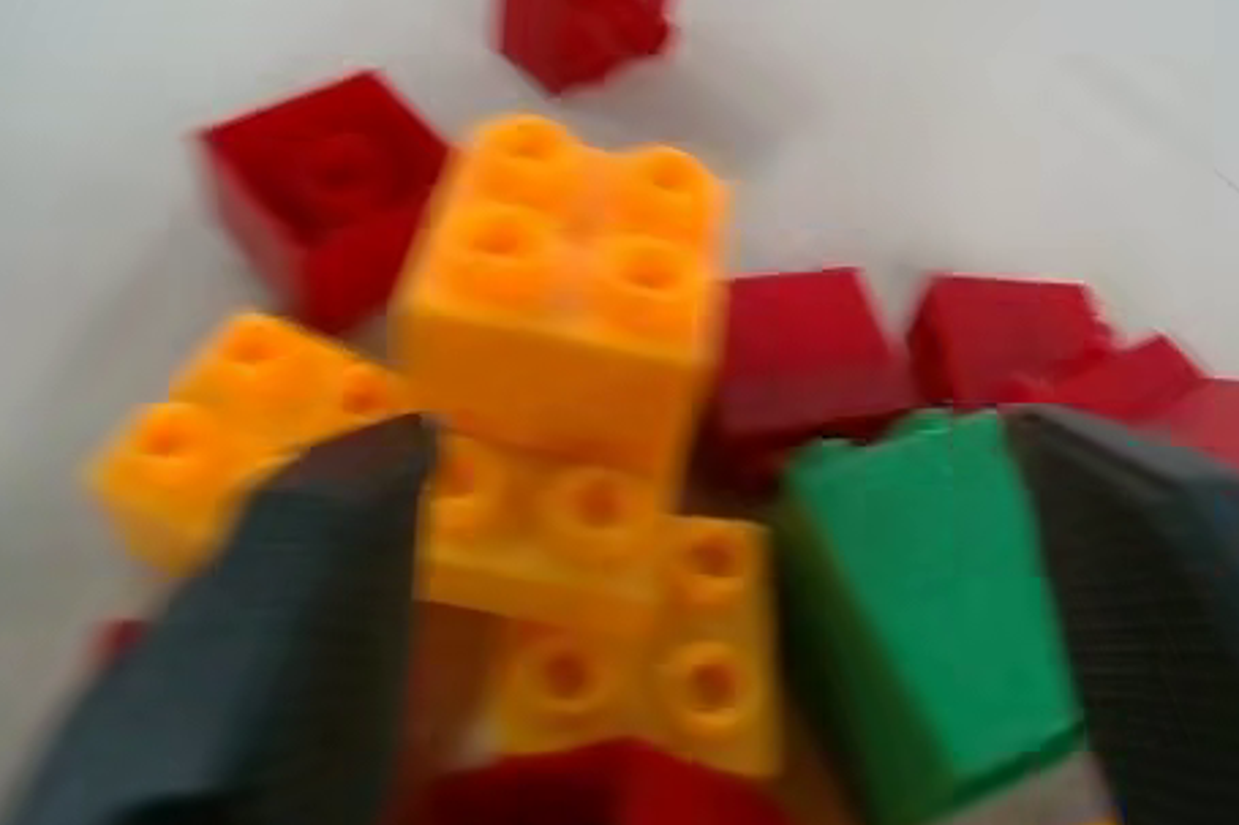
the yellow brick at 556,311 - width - 3.2 centimeters.
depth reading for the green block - 11.9 centimeters.
